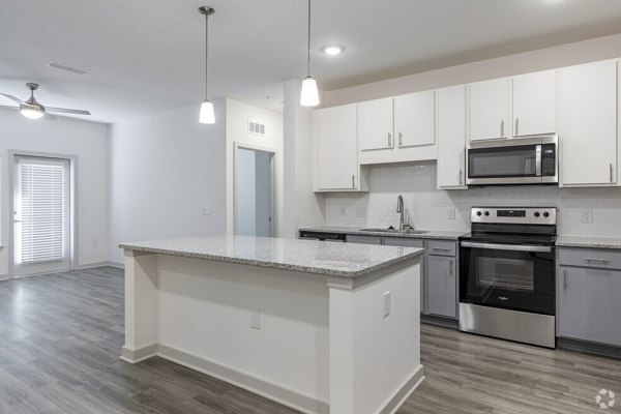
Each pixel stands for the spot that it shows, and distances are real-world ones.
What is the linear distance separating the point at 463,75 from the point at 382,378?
326 cm

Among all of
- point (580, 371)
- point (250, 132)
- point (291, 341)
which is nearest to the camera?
point (291, 341)

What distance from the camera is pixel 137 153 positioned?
6625 mm

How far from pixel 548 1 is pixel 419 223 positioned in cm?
229

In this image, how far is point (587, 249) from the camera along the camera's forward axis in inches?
119

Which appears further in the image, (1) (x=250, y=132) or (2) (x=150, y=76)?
(1) (x=250, y=132)

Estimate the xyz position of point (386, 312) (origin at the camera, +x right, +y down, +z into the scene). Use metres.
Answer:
(0.42, 0.58, 2.18)

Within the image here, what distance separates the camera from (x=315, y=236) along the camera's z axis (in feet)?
14.5

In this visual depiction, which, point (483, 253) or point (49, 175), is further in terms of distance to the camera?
point (49, 175)

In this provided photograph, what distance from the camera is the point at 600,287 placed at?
2986 mm

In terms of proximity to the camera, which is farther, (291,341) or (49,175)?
(49,175)

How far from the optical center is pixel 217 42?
3551 millimetres

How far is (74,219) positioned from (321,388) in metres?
6.14

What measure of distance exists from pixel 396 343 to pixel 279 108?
4320 mm

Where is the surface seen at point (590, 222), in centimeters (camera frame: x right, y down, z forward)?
(247, 13, 349)

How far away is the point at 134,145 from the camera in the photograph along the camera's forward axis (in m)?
6.68

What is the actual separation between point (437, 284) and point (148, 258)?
2548 millimetres

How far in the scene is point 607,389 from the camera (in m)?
2.50

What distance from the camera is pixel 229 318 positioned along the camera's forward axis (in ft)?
8.71

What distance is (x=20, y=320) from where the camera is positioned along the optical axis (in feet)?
13.0

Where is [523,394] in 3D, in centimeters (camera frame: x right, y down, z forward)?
(131, 116, 244)

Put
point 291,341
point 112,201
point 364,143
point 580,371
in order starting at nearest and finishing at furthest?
point 291,341 → point 580,371 → point 364,143 → point 112,201

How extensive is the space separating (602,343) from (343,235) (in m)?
2.35
